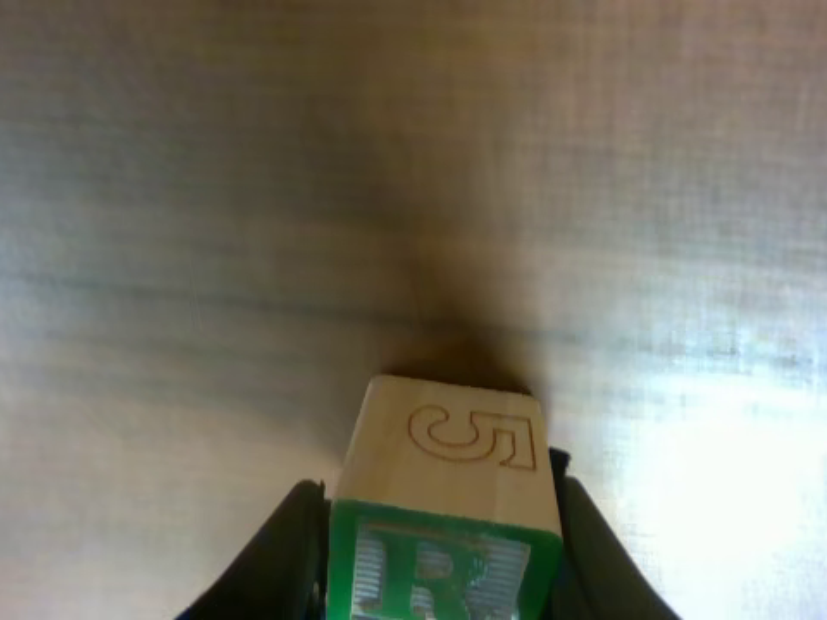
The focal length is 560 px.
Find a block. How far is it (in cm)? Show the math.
Position in the image: (447, 541)
Endpoints: (335, 497), (553, 497)
Apparent size = 553 - 335 = 218 px
Real size ≈ 3.0 cm
Distance from the camera = focal length * real size / apparent size = 560 * 3.0 / 218 = 7.7 cm
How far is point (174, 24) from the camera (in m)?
0.078
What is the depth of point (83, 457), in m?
0.120
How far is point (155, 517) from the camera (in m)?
0.126
